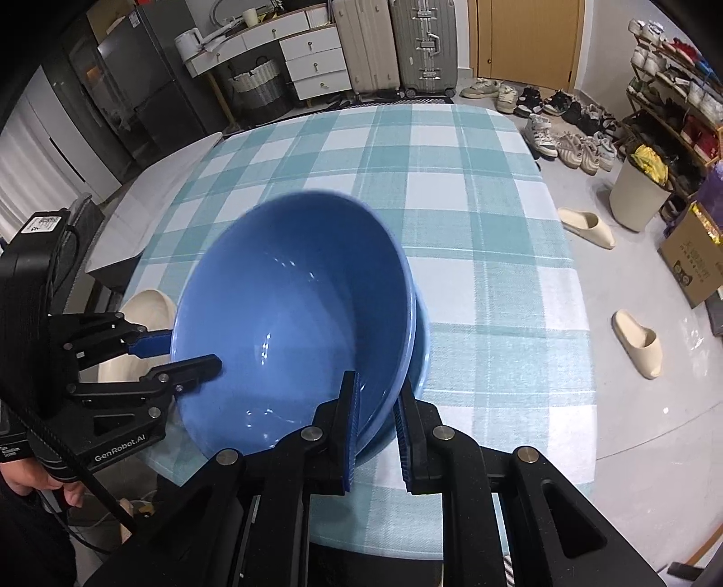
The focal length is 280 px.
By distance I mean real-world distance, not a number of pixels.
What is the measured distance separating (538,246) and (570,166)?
1.128m

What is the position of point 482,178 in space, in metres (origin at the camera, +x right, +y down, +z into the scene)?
(0.150, -0.186, 0.329)

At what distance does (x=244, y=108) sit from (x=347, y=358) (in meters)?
2.066

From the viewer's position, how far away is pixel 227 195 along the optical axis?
0.401m

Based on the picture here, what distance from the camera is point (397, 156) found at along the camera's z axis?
36.9 centimetres

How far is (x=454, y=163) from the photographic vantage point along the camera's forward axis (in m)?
0.348

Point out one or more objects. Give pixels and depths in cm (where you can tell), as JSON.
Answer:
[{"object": "shoe rack", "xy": [668, 104]}, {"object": "wooden door", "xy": [524, 40]}, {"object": "worktop", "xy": [475, 216], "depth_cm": 30.2}]

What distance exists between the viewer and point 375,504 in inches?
7.66

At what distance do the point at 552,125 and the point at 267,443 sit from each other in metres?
1.835

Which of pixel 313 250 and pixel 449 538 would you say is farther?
pixel 313 250

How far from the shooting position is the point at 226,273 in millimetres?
185

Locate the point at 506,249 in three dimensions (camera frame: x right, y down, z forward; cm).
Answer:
(14.8, -7.2, 27.7)

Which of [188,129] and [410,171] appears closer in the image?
[410,171]

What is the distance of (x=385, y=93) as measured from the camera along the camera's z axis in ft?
4.254

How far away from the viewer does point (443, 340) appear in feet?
0.811

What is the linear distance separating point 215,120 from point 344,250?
218.4 centimetres

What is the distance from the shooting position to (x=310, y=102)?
1394mm

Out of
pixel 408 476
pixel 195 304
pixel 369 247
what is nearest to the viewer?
pixel 408 476
